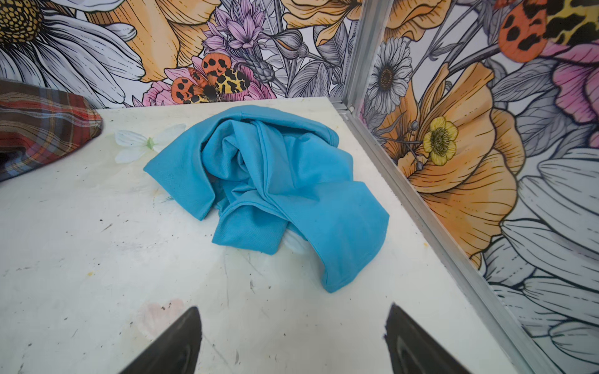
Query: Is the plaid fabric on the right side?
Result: No, it's on the left.
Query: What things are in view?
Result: A blue cloth, part of a plaid cloth, a pale worn surface, floral-patterned panels and two dark gripper fingers are in view.
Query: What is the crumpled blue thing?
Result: It is a piece of cloth.
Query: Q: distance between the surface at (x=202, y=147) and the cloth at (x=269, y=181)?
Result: 7.8 cm.
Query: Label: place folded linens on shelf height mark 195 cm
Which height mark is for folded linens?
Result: Folded linens go at the 195 cm mark.
